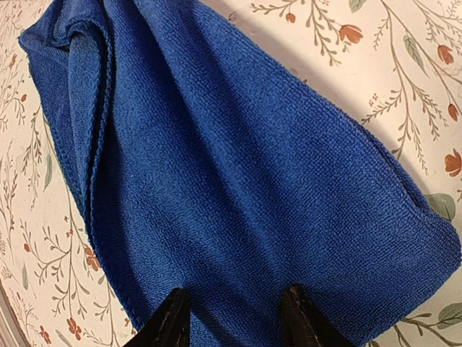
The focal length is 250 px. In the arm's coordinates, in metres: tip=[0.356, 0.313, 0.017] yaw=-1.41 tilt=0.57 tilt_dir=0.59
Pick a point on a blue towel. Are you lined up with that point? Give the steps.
Blue towel: pixel (221, 183)
Where the gripper would land: (235, 297)
Error right in the picture ~ -0.004 m
Error up in the picture ~ 0.047 m
Picture right, in the arm's axes = (cos(yaw), sin(yaw)) = (cos(-1.41), sin(-1.41)) = (0.160, -0.987)
Picture up, in the arm's axes = (-sin(yaw), cos(yaw)) = (0.987, 0.160)
Move = error right * picture right + error up * picture up = -0.004 * (0.160, -0.987) + 0.047 * (0.987, 0.160) = (0.046, 0.011) m
Goal = tip + move = (0.356, 0.313) + (0.046, 0.011) = (0.402, 0.324) m
Length of the move = sqrt(0.046**2 + 0.011**2) = 0.047 m
Lined up (within 0.02 m)? 0.047 >= 0.02, so no
